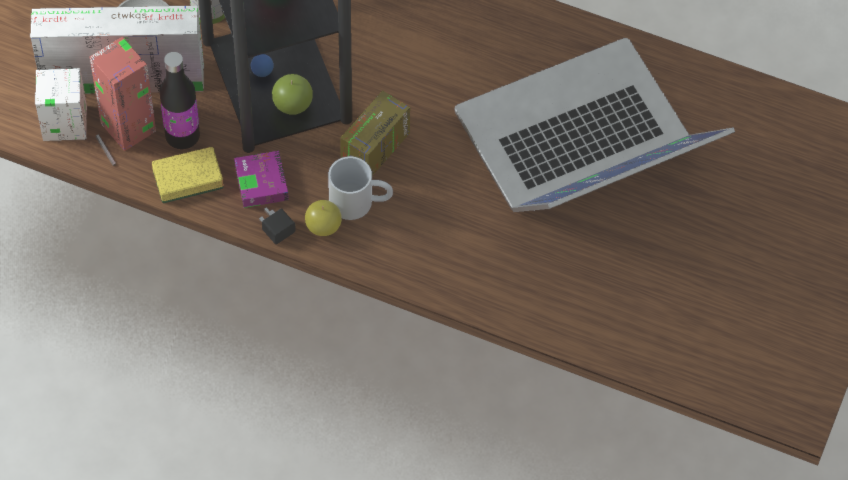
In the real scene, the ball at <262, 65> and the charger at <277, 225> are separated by 32 centimetres, point to point.
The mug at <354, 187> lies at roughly 440 centimetres from the camera.
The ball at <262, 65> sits 448 centimetres from the camera.
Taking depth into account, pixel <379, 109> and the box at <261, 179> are 23 centimetres apart.
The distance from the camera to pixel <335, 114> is 447 centimetres.
